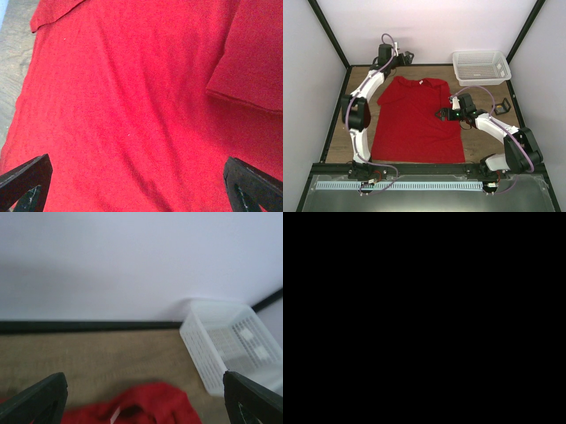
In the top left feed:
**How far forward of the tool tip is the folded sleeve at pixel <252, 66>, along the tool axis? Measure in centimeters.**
About 7.6 centimeters

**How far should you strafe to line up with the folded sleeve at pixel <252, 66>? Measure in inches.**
Right by 3.6 inches

